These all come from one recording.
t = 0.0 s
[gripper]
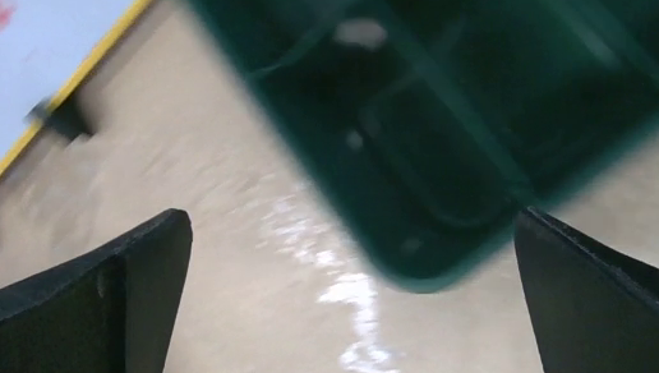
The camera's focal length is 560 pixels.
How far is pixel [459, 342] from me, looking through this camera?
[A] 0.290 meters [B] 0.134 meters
[A] 0.290 meters
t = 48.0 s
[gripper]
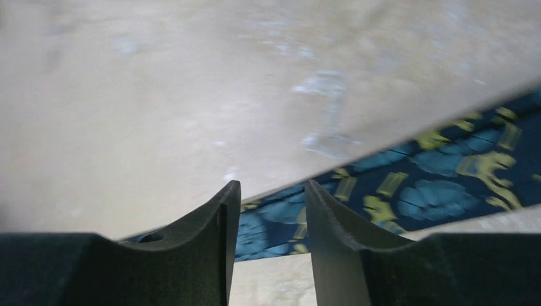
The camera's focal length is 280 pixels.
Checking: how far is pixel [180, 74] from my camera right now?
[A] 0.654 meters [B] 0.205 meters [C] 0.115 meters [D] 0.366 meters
[B] 0.205 meters
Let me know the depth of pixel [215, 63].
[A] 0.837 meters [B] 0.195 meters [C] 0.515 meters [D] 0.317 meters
[B] 0.195 meters
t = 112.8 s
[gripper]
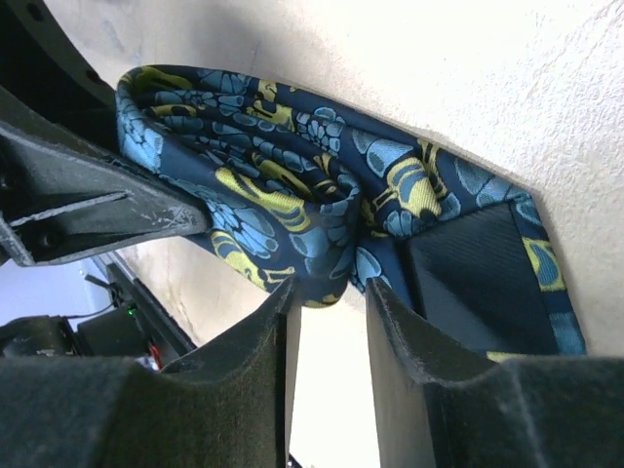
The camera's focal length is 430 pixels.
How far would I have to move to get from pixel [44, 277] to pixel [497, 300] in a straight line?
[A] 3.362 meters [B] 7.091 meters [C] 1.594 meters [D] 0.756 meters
[D] 0.756 meters
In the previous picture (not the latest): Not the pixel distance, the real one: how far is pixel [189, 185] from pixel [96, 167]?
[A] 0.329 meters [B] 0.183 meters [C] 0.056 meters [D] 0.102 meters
[D] 0.102 meters
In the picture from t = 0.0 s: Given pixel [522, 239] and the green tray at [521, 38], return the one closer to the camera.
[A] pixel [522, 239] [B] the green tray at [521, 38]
[A] pixel [522, 239]
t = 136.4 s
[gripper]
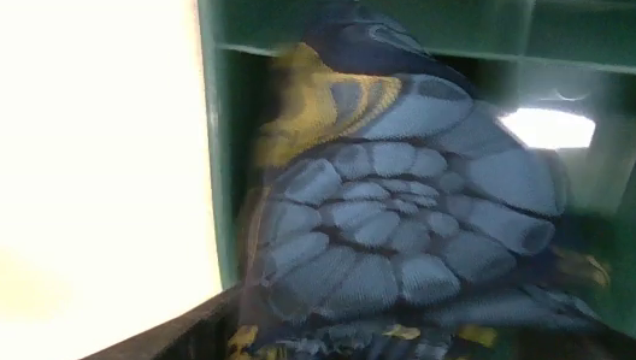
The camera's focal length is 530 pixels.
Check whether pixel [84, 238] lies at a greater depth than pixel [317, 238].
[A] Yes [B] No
[A] Yes
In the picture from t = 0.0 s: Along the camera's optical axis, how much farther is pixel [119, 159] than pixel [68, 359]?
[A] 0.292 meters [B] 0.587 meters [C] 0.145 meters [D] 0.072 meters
[A] 0.292 meters
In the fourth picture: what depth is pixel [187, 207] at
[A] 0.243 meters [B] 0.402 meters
[A] 0.243 meters
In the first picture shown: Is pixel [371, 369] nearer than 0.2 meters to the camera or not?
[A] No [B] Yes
[A] No
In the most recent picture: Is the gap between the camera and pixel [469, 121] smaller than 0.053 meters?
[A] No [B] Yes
[A] No
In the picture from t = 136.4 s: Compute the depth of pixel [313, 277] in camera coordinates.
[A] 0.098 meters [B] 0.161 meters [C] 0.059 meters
[A] 0.098 meters
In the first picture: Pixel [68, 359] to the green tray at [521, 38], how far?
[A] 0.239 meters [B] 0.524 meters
[A] 0.239 meters
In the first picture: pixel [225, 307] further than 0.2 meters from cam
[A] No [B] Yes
[B] Yes
